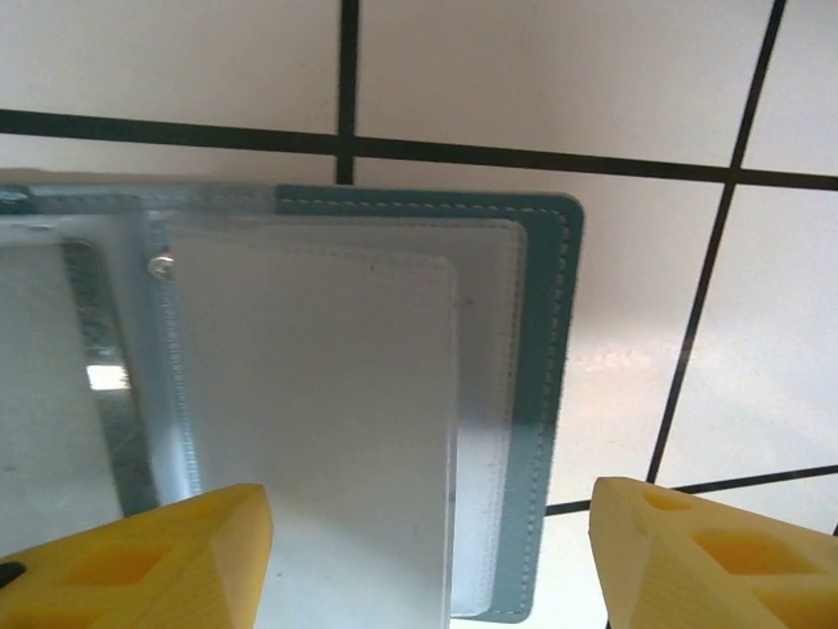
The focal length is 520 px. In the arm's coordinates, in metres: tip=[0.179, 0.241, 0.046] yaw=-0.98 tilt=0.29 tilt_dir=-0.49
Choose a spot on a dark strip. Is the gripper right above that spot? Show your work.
Dark strip: pixel (773, 29)
Spot straight below the gripper: (407, 455)
Error right in the picture ≈ 0.095 m
Error up in the picture ≈ 0.087 m
Picture right, in the arm's axes = (cos(yaw), sin(yaw)) = (cos(-0.98), sin(-0.98)) = (0.557, -0.830)
Picture up, in the arm's axes = (-sin(yaw), cos(yaw)) = (0.830, 0.557)
Move = error right · picture right + error up · picture up = 0.095 · (0.557, -0.830) + 0.087 · (0.830, 0.557) = (0.125, -0.030) m
Target = tip + move = (0.179, 0.241) + (0.125, -0.030) = (0.304, 0.211) m
Distance to move = √(0.125² + (-0.030)²) = 0.129 m
Lined up (within 0.02 m)? 0.129 ≥ 0.02, so no
